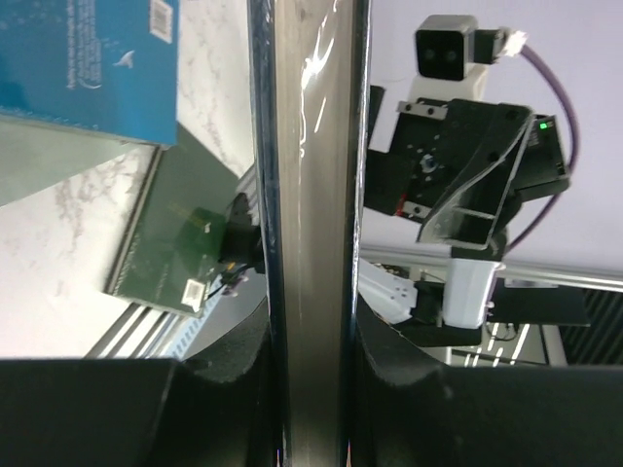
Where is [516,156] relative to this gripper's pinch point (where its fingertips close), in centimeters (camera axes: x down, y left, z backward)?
(-7.3, -13.8, -10.9)

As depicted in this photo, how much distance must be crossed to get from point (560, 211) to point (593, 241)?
10.1 centimetres

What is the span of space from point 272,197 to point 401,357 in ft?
0.140

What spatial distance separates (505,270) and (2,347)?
873 mm

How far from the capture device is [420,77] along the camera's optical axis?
31.5 centimetres

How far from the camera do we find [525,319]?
0.914 metres

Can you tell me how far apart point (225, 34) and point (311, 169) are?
0.590m

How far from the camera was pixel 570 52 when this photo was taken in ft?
1.905

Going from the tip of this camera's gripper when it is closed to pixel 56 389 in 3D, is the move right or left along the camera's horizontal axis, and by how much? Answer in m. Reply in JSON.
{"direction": "left", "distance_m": 0.024}

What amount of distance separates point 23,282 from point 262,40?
350 mm

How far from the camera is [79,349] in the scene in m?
0.372

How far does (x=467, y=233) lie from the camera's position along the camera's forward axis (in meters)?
0.269

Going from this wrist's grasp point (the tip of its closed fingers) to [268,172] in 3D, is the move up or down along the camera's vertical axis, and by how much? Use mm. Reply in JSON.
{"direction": "up", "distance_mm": 30}

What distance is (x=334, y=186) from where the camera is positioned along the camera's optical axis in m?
0.073

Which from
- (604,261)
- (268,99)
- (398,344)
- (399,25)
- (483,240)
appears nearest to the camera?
(268,99)

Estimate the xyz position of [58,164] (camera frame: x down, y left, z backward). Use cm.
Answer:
(-5.8, 21.5, -31.3)

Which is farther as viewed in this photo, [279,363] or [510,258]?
[510,258]

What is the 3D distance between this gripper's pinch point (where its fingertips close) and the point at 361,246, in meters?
0.801

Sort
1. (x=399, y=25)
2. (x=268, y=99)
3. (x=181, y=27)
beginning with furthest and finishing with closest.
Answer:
1. (x=399, y=25)
2. (x=181, y=27)
3. (x=268, y=99)

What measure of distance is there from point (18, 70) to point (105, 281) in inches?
8.52

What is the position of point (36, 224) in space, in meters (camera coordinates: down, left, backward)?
(-0.009, 0.237, -0.317)

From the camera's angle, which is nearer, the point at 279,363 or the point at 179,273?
the point at 279,363

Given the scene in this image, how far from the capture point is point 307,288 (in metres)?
0.080

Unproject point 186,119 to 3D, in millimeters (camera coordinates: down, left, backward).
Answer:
(-152, 173, -498)

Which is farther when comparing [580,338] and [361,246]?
[580,338]

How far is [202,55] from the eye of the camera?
51.8 centimetres

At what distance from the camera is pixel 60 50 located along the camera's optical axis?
0.274 metres
